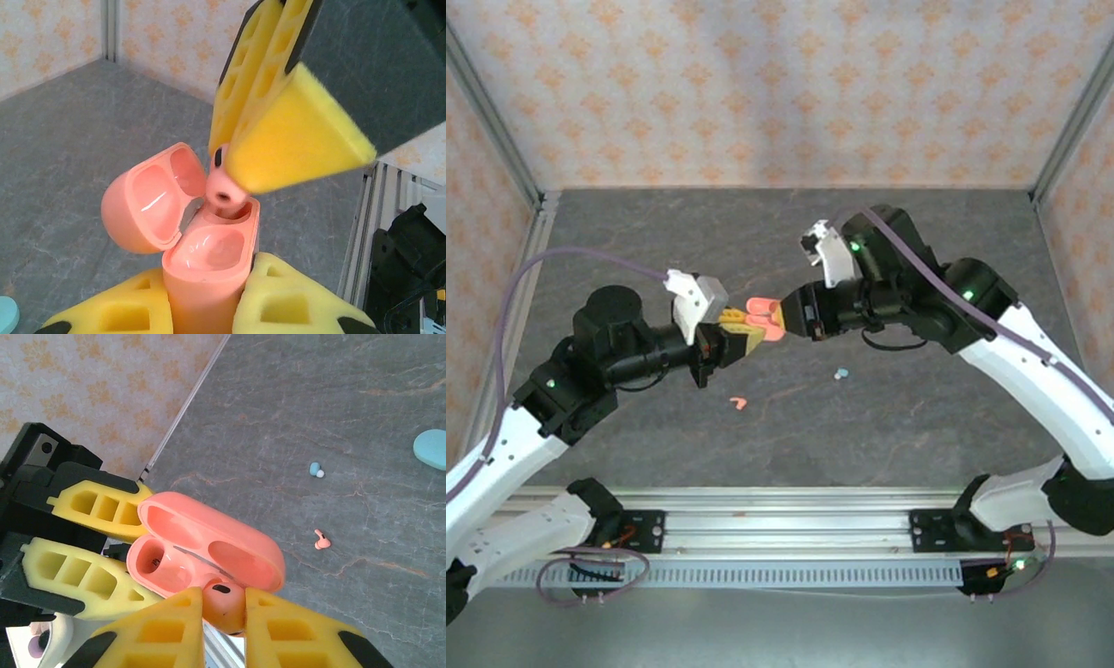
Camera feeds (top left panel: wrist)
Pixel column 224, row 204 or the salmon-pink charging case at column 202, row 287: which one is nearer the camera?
The salmon-pink charging case at column 202, row 287
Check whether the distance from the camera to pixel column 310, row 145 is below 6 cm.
No
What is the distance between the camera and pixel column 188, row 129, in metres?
Approximately 0.705 m
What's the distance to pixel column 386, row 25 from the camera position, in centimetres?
Approximately 8.5 cm
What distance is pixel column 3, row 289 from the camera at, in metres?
Approximately 0.388 m
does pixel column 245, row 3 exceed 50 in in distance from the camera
No
